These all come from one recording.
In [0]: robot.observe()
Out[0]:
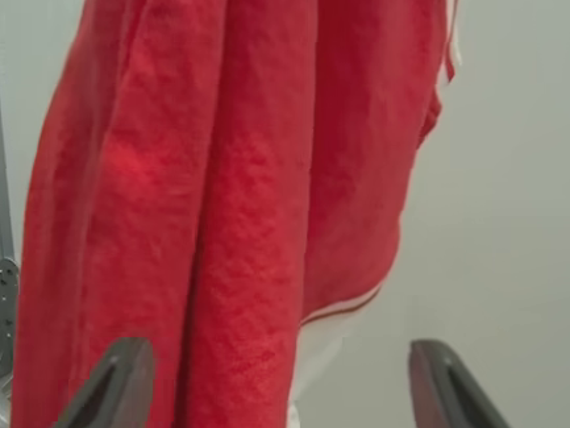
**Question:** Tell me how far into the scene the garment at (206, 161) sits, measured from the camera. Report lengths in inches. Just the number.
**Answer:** 5.0

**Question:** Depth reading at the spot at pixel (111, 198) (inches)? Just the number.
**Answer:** 4.9

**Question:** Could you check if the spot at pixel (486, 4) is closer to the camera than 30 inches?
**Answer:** yes

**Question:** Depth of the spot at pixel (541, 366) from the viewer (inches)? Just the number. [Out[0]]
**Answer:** 24.8

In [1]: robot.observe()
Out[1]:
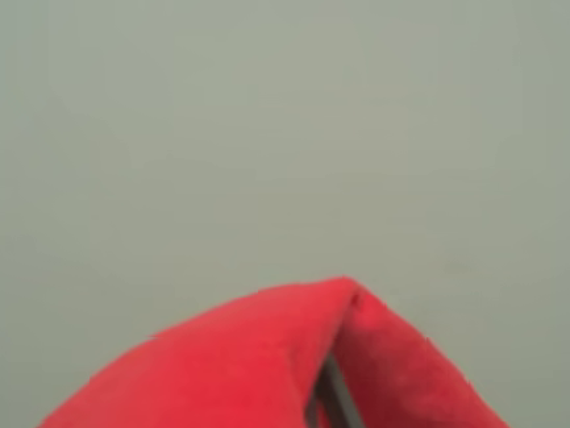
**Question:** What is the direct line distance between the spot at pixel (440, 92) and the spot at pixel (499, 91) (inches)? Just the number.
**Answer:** 1.8

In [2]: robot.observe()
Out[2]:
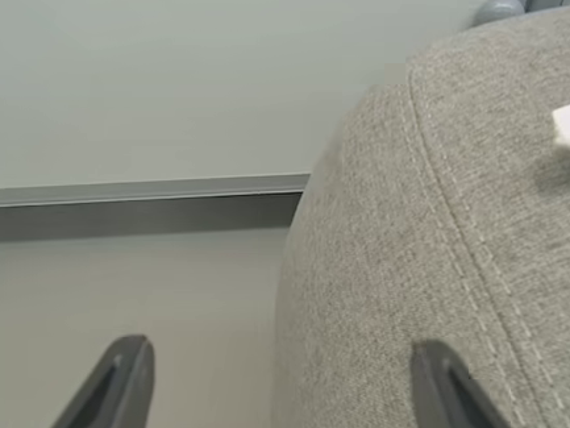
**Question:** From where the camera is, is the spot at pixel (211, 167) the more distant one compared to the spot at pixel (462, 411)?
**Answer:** yes

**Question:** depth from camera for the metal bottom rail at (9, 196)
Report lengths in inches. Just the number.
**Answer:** 22.9

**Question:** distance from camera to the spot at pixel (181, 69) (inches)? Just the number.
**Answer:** 20.8

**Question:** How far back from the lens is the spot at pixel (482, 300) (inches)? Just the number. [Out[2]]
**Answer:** 6.3

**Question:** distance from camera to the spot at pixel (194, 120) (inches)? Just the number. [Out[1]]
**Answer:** 22.5

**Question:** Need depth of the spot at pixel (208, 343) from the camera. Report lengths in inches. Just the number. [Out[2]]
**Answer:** 21.4

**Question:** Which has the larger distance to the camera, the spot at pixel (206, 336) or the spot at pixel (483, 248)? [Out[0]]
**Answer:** spot at pixel (483, 248)

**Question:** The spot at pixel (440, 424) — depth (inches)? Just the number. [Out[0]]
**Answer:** 3.4

